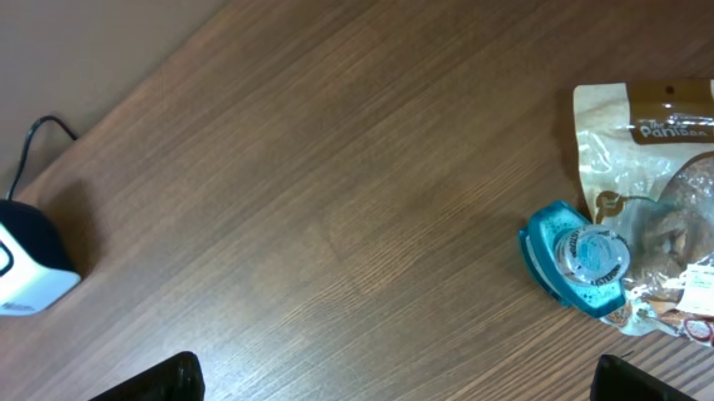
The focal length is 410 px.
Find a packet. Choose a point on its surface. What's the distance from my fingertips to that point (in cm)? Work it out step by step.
Where the fingertips would meet: at (395, 374), depth ≈ 9.5 cm
Packet: at (678, 176), depth ≈ 32.8 cm
Ahead = object depth − fingertip depth = 32.8 − 9.5 = 23.3 cm
Right of the fingertips ≈ 23.0 cm
Down from the fingertips ≈ -7.5 cm
Total distance = √(ahead² + right² + down²) = √(23.3² + 23.0² + (-7.5)²) = 33.6 cm
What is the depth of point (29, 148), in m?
0.490
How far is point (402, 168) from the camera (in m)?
0.414
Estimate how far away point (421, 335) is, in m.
0.390
